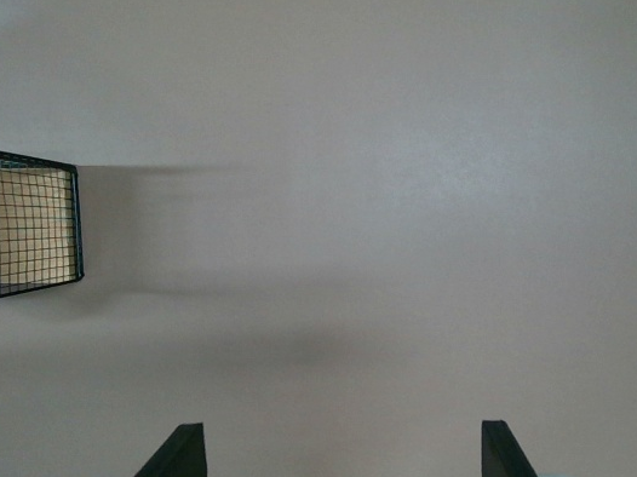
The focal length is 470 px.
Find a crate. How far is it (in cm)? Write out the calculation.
Position in the image: (30, 193)
Edge pixels: (33, 157), (33, 289)
Size in pixels = 289 - 157 = 132 px
Actual size ≈ 15.8 cm
Depth = focal length * actual size / size in pixels = 470 * 15.8 / 132 = 56.3 cm
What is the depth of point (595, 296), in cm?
64.0
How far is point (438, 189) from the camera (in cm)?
62.8
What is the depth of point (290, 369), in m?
0.656
